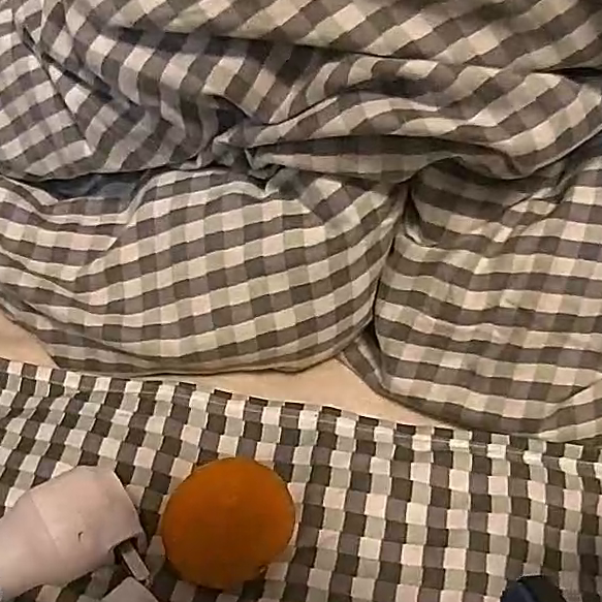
how far away is the grey checked duvet located at (547,77) from the camera in this shot
In cm, please. No need to be exact.
21
Does the orange located at (231,515) fit in 4 centimetres of space side to side?
No
